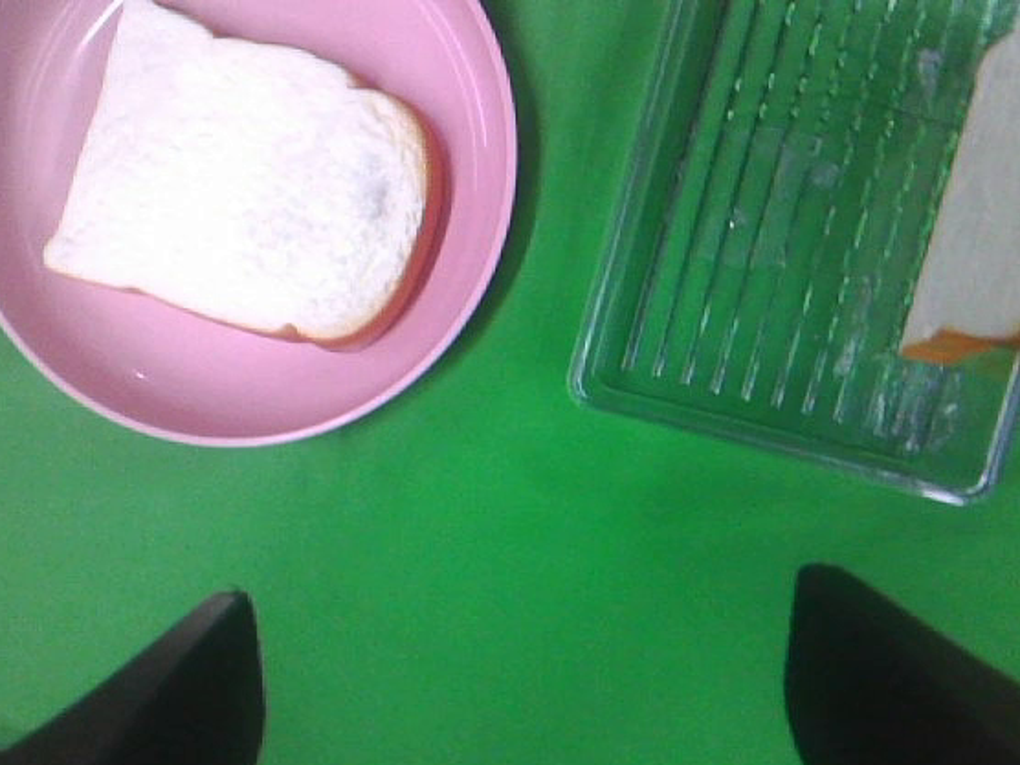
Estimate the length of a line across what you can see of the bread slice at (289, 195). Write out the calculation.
Actual span ~ 13.9 cm
Edge pixels: (88, 131), (429, 240)
Apparent span = sqrt((429 - 88)**2 + (240 - 131)**2) = 358 px
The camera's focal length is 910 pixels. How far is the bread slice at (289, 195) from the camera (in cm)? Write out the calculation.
Depth = focal length * actual span / apparent span = 910 * 13.9 / 358 = 35.3 cm
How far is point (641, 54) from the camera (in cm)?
33.5
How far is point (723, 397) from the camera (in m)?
0.336
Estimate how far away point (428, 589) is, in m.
0.353
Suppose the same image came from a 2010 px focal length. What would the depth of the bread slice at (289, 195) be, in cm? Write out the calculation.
Depth = focal length * actual span / apparent span = 2010 * 13.9 / 358 = 78.0 cm
